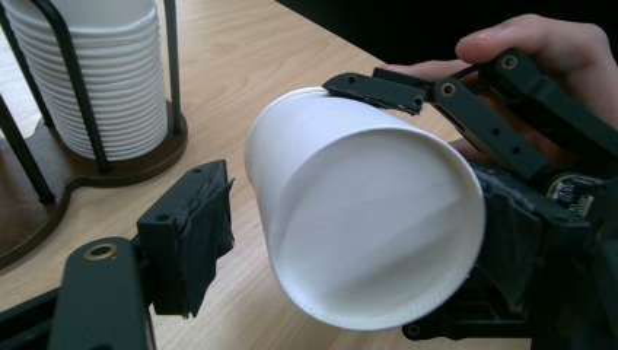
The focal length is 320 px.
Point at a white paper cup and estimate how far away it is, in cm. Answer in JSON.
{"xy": [368, 188], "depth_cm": 6.8}
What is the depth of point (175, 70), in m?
0.228
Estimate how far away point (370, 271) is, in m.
0.073
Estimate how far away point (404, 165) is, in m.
0.067
